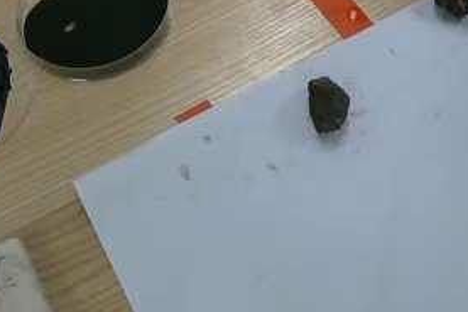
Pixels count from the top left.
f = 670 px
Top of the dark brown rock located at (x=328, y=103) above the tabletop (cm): 2.0
